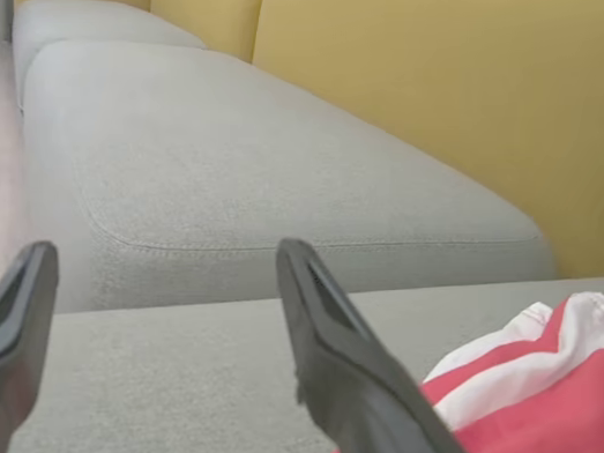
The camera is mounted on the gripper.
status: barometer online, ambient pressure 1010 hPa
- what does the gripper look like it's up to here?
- it looks like it's about to pick up or move a piece of fabric on a sofa.
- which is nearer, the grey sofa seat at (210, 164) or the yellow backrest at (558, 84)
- The grey sofa seat is in front.
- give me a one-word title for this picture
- sofa
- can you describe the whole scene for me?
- two dark gripper fingers reach in over a grey upholstered sofa with a yellow backrest. a crumpled red and white striped cloth, maybe a garment, lies in the bottom right corner.
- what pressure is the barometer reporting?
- 1010 hPa
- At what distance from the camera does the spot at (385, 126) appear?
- It's 106.0 centimetres away.
